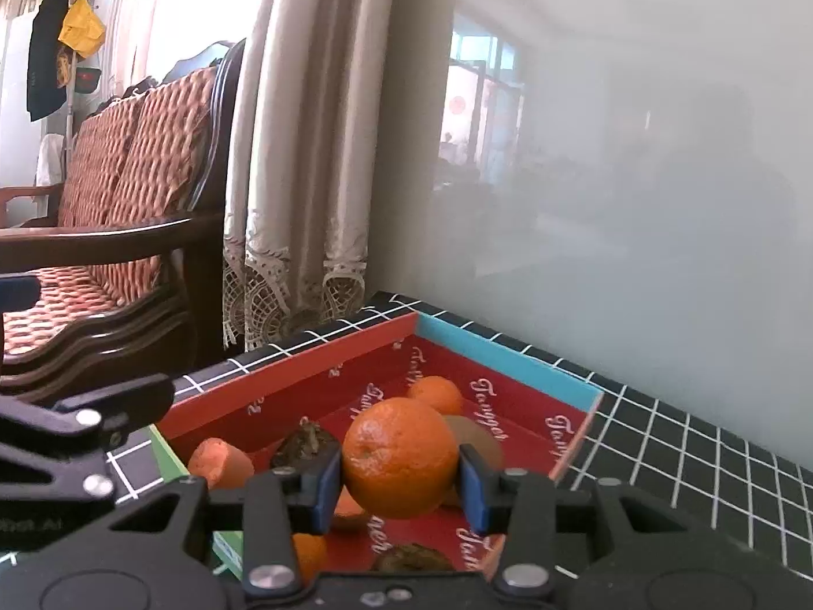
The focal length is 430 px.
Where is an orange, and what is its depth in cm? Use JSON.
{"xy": [398, 445], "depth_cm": 12.3}
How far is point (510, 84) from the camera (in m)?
0.438
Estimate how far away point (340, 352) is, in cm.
29.5
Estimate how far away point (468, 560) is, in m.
0.212
